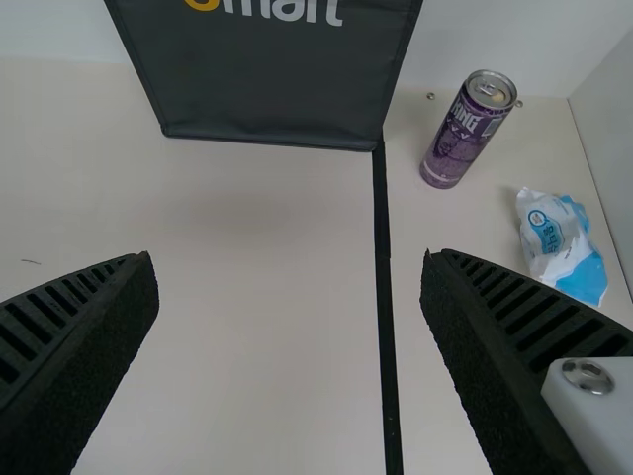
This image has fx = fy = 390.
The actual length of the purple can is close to 15 centimetres.
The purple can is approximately 5 centimetres in width.
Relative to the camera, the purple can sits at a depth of 40 centimetres.
